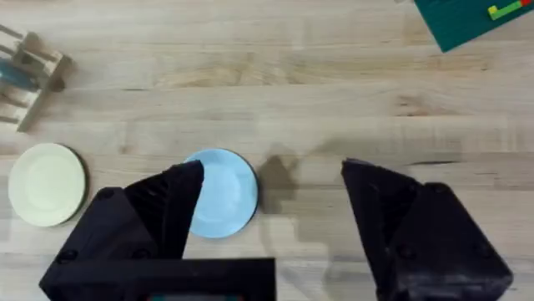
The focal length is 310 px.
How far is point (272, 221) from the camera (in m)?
0.390
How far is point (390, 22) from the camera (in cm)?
39.3
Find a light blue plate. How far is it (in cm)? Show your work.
Location: (223, 192)
Endpoints: (218, 148), (226, 237)
Apparent size = √((226 − 218)² + (237 − 148)²) = 89 px
True size ≈ 11.3 cm
Distance from the camera = focal length × true size / apparent size = 310 × 11.3 / 89 = 39.4 cm
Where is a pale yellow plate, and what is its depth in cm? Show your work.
Location: (46, 184)
Endpoints: (48, 143), (48, 227)
Apparent size = 227 − 143 = 84 px
True size ≈ 11.7 cm
Distance from the camera = focal length × true size / apparent size = 310 × 11.7 / 84 = 43.2 cm
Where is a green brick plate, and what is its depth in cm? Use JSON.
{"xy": [467, 19], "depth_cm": 38.1}
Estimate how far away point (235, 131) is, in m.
0.405
